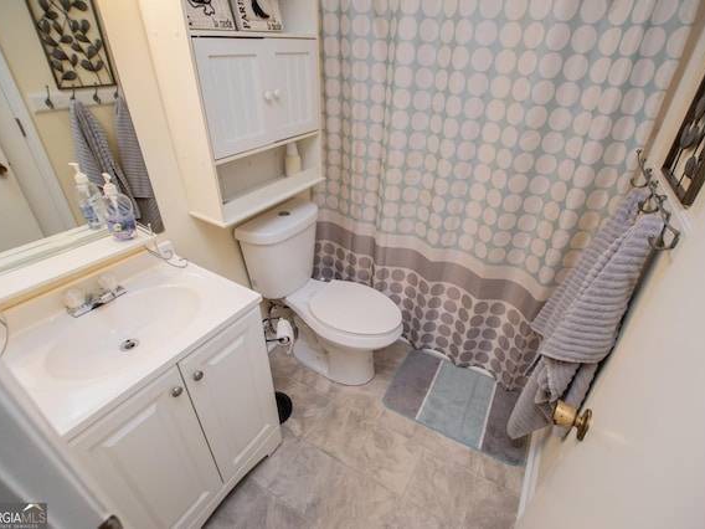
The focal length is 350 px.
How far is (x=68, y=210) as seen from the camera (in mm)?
1096

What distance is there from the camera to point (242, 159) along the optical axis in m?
1.48

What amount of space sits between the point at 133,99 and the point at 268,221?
0.64 meters

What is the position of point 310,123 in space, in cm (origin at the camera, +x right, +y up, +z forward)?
(-17, 60, 151)

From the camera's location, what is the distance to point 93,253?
1.13 meters

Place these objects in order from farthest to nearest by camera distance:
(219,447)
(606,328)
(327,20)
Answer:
(327,20), (219,447), (606,328)

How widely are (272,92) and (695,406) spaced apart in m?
1.35

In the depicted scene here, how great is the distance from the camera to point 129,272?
122cm

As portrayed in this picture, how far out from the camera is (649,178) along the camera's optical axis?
0.99 m

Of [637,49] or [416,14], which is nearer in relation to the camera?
[637,49]

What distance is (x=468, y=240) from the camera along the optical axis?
159 cm

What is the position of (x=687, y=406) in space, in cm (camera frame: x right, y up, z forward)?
(35, -15, 35)

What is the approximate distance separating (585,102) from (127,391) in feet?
5.22

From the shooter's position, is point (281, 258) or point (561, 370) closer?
point (561, 370)

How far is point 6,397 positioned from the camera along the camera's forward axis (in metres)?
0.27

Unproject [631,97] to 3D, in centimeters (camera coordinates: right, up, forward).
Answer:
(89, 53, 109)

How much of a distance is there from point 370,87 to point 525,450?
172cm

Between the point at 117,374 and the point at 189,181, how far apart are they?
68 cm

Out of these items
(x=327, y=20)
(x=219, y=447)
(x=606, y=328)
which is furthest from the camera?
(x=327, y=20)

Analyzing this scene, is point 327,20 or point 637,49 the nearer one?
point 637,49

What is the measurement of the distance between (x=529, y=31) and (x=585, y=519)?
1336 mm

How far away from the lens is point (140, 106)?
1119mm

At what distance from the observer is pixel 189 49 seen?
1.01 metres
